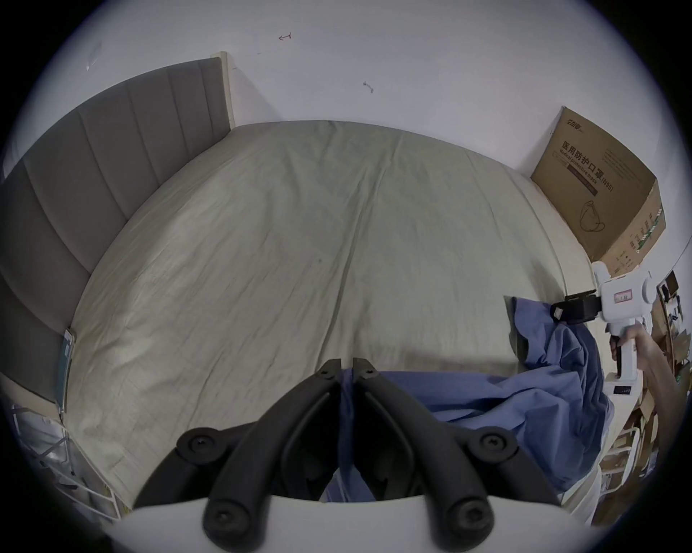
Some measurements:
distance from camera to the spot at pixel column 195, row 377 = 16.2 centimetres
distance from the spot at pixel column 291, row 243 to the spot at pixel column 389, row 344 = 18.1 centimetres
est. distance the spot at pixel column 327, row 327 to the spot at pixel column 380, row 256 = 11.9 centimetres
